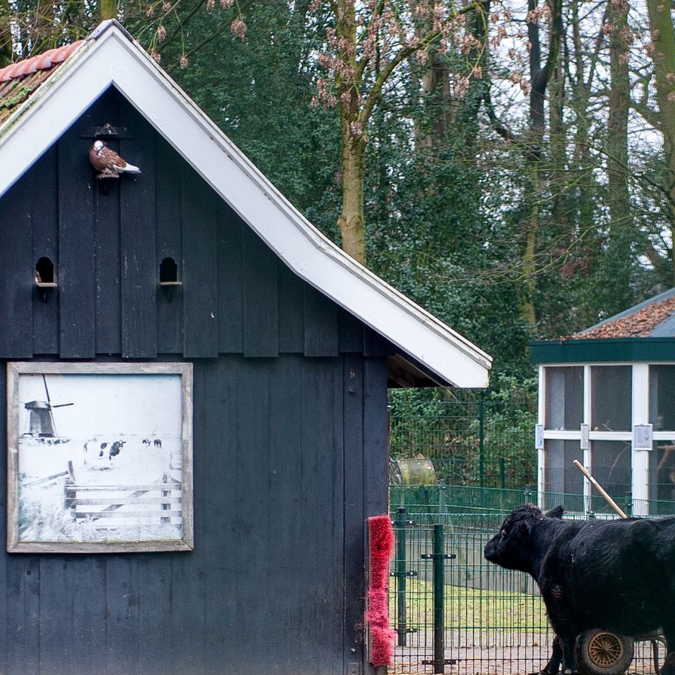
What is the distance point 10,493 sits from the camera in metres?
19.0

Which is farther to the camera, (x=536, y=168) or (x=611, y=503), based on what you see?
(x=536, y=168)

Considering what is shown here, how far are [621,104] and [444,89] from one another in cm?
460

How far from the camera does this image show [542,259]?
6307cm

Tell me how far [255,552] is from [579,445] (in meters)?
25.0

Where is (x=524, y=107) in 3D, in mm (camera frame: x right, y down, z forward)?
(4393, -5403, 68151)

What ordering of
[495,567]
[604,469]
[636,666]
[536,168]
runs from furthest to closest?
[536,168], [604,469], [495,567], [636,666]

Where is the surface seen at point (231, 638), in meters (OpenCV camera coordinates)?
(-0.72, 2.05, 19.68)

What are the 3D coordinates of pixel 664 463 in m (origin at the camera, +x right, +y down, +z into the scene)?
(4.68, 1.80, 41.36)

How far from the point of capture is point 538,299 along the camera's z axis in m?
65.2

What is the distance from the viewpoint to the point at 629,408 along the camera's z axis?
139 ft

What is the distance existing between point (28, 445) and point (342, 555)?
243 centimetres

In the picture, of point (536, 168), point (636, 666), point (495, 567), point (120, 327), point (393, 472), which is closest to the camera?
point (120, 327)

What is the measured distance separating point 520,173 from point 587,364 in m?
19.5

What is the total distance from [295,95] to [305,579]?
44086 millimetres

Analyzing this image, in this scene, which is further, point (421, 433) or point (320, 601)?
point (421, 433)

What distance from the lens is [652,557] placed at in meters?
23.5

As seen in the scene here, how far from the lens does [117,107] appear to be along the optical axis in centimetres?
1946

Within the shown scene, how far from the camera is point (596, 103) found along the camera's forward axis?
224 feet

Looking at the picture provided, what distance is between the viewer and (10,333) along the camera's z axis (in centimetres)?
1906

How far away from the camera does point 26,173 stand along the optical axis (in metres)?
19.1

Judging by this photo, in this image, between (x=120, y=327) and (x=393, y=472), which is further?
(x=393, y=472)

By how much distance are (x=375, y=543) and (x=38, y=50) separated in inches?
1160
